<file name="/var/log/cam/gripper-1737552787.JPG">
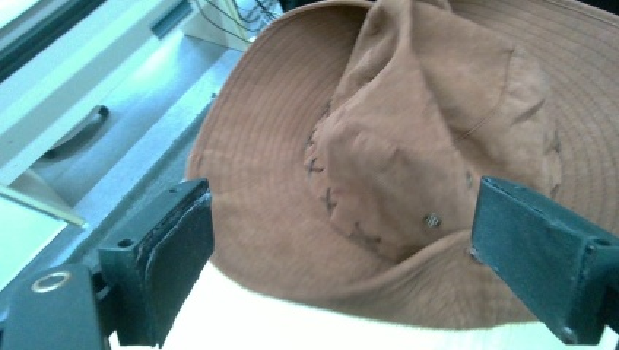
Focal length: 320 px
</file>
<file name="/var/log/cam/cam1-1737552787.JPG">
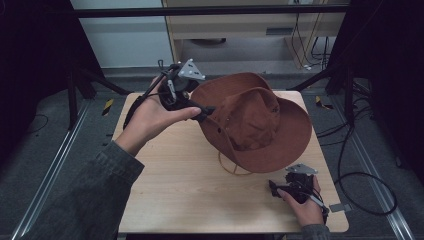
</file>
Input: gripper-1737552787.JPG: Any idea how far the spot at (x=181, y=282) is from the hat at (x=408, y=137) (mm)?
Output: 116 millimetres
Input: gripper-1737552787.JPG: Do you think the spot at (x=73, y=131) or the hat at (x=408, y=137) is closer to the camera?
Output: The hat at (x=408, y=137)
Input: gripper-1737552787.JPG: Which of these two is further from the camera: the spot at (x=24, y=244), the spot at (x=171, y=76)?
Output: The spot at (x=171, y=76)
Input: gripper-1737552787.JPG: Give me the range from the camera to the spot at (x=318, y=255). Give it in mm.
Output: 214 millimetres
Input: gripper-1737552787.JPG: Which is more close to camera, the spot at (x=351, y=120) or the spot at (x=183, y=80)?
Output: The spot at (x=351, y=120)
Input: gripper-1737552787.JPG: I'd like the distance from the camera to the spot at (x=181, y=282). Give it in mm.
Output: 78 millimetres
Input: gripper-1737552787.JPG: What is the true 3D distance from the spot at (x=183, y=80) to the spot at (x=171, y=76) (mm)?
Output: 102 millimetres
